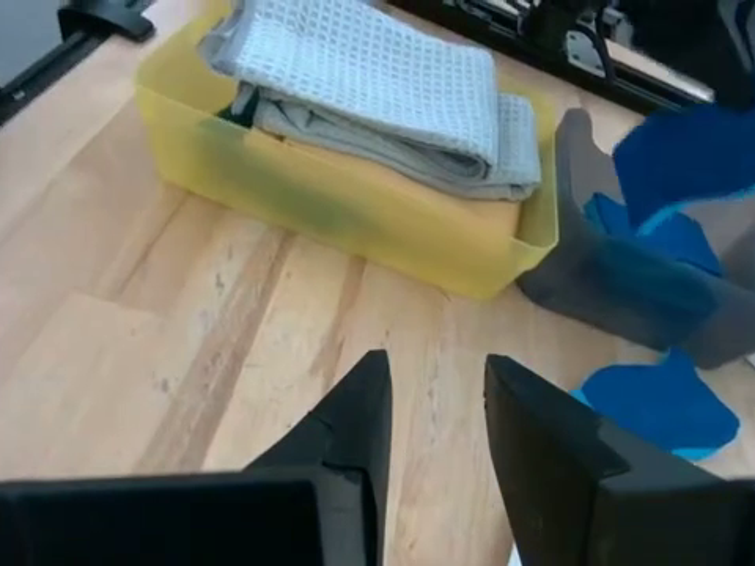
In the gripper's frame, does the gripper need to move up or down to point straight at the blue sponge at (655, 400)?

down

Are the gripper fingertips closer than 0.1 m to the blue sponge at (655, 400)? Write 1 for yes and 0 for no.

0

